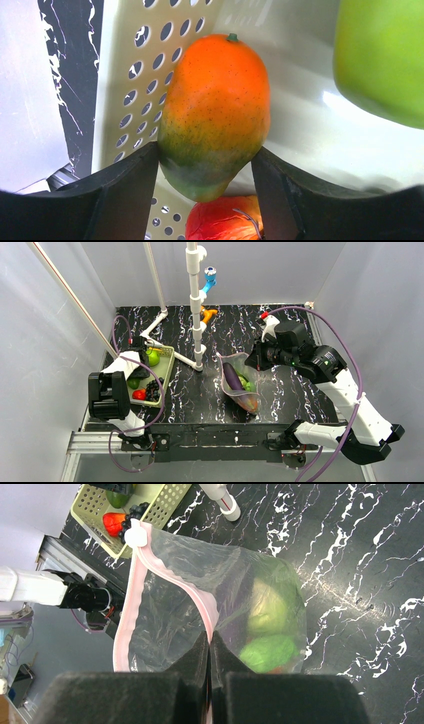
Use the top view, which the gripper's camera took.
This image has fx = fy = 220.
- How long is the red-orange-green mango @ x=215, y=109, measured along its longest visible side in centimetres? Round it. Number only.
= 10
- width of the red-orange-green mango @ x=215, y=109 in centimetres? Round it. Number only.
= 6
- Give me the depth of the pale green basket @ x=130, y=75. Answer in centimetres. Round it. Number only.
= 9
